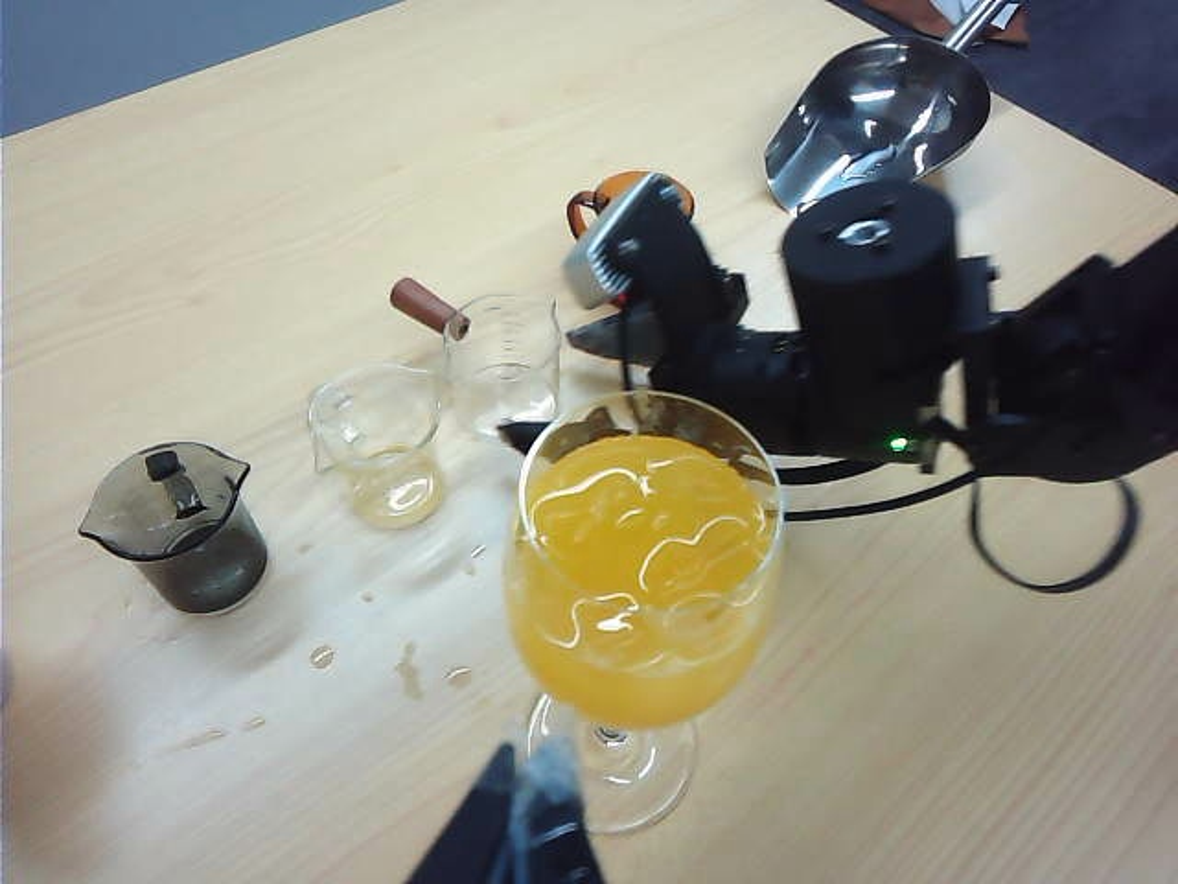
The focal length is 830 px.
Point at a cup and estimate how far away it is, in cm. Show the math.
Pixel: (374, 415)
Edges: (314, 447), (430, 444)
Apparent size = √((430 − 314)² + (447 − 444)²) = 116 px
Physical size ≈ 6.2 cm
Distance = focal length × physical size / apparent size = 830 × 6.2 / 116 = 44.4 cm
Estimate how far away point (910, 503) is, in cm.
43.8
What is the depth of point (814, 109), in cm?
60.3
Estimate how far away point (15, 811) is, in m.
0.337
